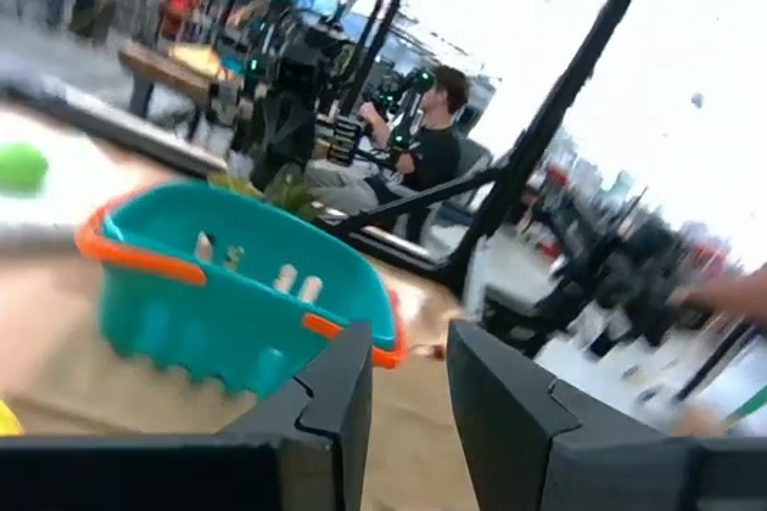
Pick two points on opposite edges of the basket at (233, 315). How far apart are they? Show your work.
Physical size ~ 22.2 cm
Edges: (76, 240), (406, 350)
Apparent size = sqrt((406 - 76)**2 + (350 - 240)**2) = 348 px
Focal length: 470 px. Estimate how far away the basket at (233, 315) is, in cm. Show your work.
Depth = focal length * physical size / apparent size = 470 * 22.2 / 348 = 30.0 cm
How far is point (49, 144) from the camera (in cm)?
50.3
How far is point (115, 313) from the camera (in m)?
0.305
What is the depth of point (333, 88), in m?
0.551
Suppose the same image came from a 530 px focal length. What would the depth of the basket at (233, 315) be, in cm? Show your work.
Depth = focal length * physical size / apparent size = 530 * 22.2 / 348 = 33.8 cm
